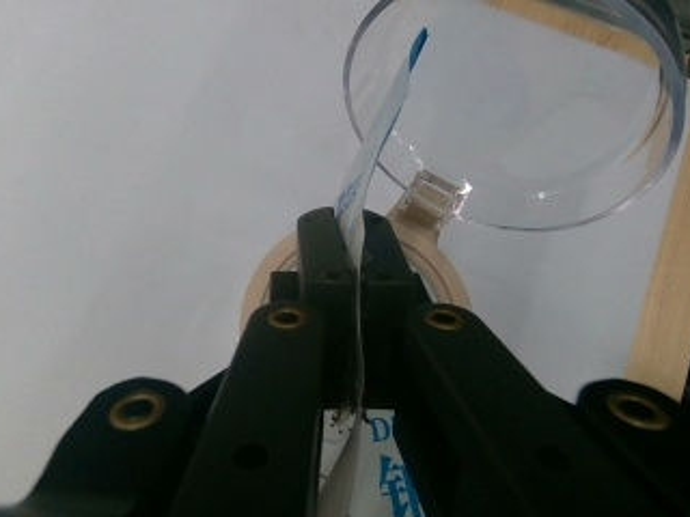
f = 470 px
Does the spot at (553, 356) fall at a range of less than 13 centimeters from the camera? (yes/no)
no
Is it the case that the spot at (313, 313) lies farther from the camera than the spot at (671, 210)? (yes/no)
no
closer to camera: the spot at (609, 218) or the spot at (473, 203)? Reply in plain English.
Of the two, the spot at (609, 218) and the spot at (473, 203), the one nearest the camera is the spot at (473, 203).
